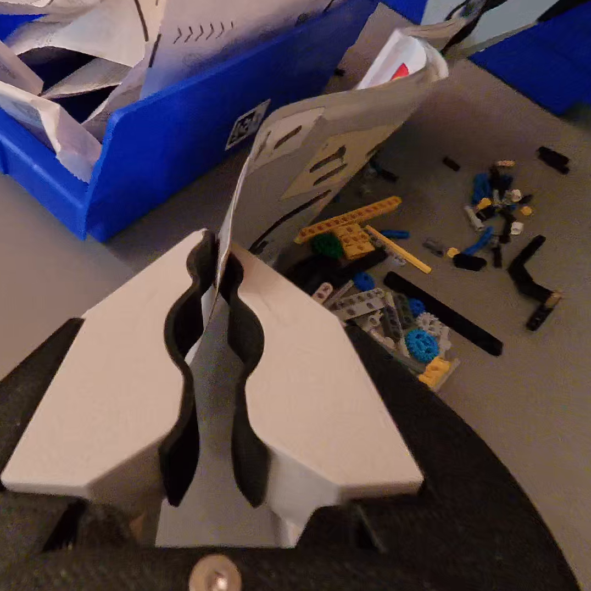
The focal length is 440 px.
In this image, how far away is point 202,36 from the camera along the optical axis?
0.20 m

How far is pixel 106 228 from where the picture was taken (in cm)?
23.5

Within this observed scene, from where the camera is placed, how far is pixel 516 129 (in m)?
0.50

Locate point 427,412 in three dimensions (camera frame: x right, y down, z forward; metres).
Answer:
(0.021, 0.020, 0.081)

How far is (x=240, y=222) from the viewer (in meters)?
0.16

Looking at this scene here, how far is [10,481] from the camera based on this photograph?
0.194 feet

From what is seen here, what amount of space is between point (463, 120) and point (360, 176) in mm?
173

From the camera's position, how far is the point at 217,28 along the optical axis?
0.645 feet

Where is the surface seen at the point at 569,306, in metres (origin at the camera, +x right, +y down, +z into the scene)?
(0.200, 0.007, 0.376)

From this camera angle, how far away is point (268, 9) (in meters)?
0.21

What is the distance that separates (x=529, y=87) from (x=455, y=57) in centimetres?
32.7

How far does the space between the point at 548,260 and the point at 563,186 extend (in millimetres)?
116

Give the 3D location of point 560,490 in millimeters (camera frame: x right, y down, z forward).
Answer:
(144, 109, 283)

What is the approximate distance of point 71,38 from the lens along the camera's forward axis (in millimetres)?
211

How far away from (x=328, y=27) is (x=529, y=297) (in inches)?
9.53

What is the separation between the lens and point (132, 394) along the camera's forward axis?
75 mm
